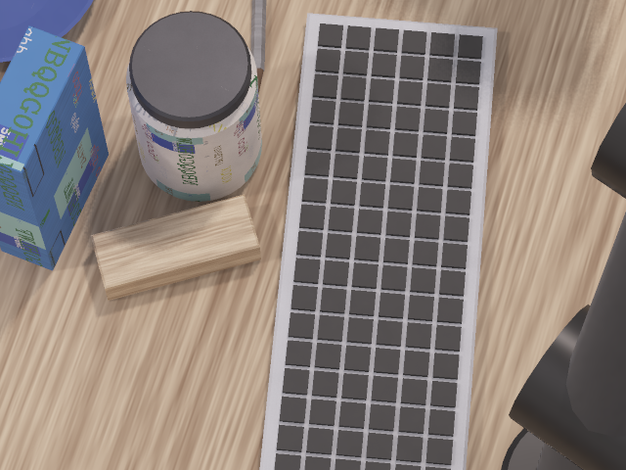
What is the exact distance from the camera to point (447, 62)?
1.59 m

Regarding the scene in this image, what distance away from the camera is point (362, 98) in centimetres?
158.3

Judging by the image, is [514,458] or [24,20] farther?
[24,20]

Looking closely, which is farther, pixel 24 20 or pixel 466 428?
pixel 24 20

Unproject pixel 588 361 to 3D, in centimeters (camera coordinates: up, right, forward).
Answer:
(-6.6, 14.3, 122.5)

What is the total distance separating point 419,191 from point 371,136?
1.99 inches

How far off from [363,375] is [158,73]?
9.19 inches

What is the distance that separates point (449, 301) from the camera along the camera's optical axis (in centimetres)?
152.9

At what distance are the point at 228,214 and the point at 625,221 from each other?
1.567ft

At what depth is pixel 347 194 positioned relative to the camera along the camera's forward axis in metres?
1.56

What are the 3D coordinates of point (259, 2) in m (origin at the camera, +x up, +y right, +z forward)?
(0.159, -0.037, 1.618)

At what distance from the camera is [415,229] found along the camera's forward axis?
5.078ft

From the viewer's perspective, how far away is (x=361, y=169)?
1567mm

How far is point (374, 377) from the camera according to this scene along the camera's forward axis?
1.51 meters

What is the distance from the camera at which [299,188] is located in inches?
61.51

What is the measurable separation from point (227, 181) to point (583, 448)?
1.200 feet

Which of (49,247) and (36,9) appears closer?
(49,247)
